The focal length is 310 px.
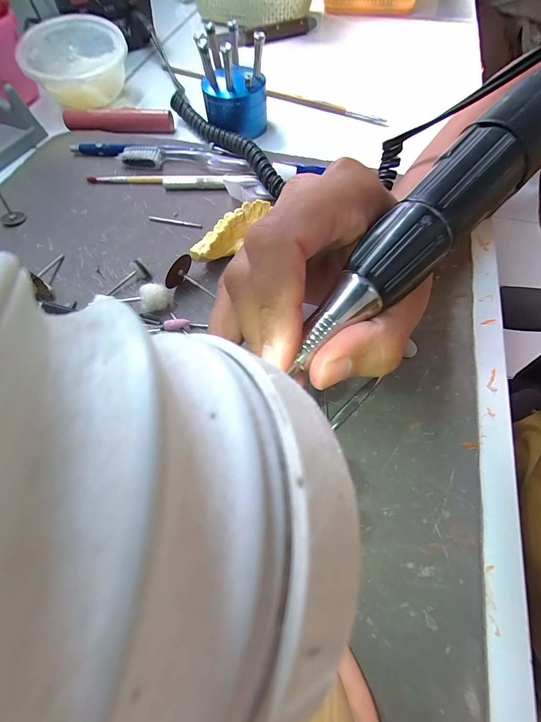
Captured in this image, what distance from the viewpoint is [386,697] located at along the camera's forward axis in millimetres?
122

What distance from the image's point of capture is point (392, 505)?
0.153m

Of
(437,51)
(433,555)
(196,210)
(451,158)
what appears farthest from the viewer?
(437,51)

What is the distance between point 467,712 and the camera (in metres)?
0.119

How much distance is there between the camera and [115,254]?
23.4cm

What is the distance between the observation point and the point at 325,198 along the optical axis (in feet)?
0.340

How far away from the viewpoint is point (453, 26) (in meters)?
0.431

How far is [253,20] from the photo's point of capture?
424 millimetres

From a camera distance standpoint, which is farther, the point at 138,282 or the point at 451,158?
the point at 138,282

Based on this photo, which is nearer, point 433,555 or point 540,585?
point 433,555

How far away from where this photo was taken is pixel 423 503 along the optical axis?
15.3 centimetres

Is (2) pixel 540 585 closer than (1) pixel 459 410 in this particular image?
No

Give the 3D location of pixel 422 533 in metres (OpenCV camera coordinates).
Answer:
(0.071, 0.081, 0.147)

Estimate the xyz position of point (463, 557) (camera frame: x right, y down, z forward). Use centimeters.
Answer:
(8.7, 8.9, 14.2)

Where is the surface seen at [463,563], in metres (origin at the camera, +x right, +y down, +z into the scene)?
(0.087, 0.091, 0.141)

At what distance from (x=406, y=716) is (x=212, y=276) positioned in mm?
240

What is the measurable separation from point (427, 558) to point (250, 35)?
1.843 feet

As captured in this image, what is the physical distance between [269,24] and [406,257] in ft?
1.669

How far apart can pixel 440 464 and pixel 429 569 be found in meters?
0.048

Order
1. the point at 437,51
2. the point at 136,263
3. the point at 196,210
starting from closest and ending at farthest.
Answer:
the point at 136,263 → the point at 196,210 → the point at 437,51

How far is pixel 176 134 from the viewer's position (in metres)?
0.319

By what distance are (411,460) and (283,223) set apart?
0.440ft
